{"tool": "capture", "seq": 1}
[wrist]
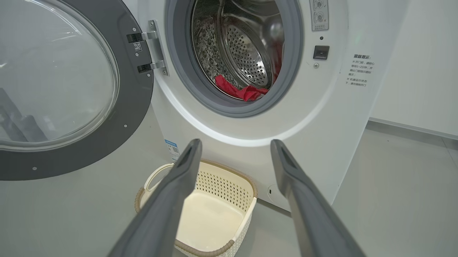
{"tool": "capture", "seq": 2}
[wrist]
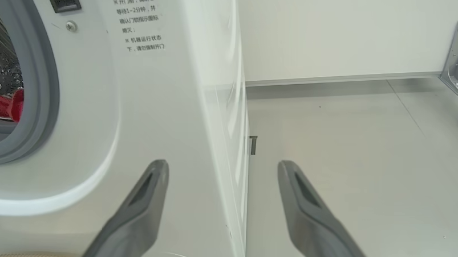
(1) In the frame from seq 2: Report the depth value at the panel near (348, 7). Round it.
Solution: 69 centimeters.
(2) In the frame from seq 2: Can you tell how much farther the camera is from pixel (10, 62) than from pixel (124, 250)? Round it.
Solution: 46 centimeters.
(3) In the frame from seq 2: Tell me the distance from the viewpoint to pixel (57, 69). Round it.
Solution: 22 centimeters.
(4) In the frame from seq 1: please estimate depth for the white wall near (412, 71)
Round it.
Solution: 60 centimeters.
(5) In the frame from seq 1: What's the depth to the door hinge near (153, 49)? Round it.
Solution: 42 centimeters.
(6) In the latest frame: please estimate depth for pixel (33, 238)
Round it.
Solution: 36 centimeters.
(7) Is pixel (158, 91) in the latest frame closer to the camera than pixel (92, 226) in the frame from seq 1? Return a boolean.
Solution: True
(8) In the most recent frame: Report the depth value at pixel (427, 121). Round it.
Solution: 71 centimeters.
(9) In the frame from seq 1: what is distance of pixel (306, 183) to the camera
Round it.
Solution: 7 centimeters.
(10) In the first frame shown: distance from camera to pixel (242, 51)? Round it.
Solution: 66 centimeters.
